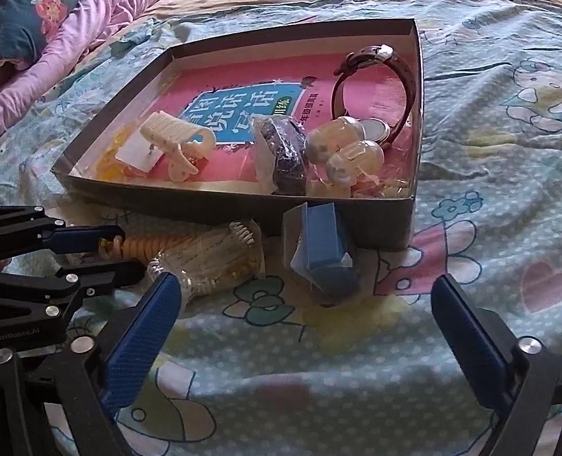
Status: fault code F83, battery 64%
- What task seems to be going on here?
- Picking up or sorting small items around a box
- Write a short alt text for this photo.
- Gripper near an open box of small items on a bed
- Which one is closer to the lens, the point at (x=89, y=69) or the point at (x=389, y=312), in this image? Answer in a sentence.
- When the point at (x=89, y=69) and the point at (x=389, y=312) are compared by distance to the camera, the closer is the point at (x=389, y=312).
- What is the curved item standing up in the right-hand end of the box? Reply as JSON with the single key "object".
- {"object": "brown strap or band"}
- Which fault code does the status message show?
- F83
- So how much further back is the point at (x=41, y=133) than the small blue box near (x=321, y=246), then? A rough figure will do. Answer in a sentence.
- The offset in depth of the point at (x=41, y=133) relative to the small blue box near (x=321, y=246) is 30cm.
